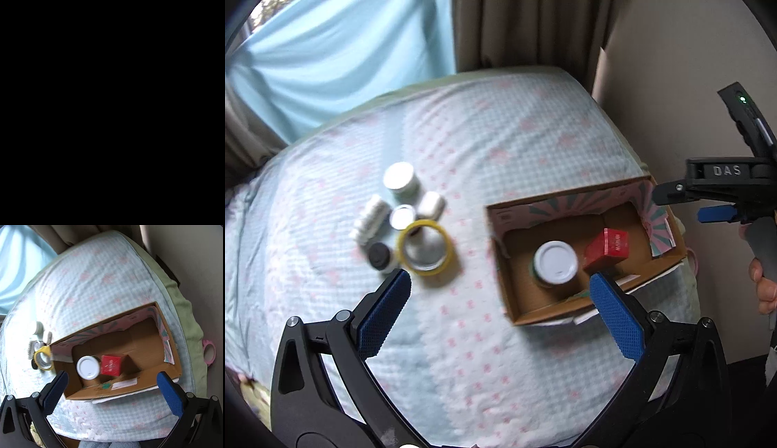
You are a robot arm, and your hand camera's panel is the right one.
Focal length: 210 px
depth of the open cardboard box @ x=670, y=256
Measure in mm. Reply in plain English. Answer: Depth: 287 mm.
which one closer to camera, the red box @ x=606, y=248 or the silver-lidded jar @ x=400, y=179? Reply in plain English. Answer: Closer: the red box
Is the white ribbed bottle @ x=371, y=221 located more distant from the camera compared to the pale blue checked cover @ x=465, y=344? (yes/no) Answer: yes
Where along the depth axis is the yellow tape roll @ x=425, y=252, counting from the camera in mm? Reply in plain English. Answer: 381 mm, roughly.
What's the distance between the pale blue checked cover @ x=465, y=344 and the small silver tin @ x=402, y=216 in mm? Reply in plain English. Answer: Straight line: 260 mm.
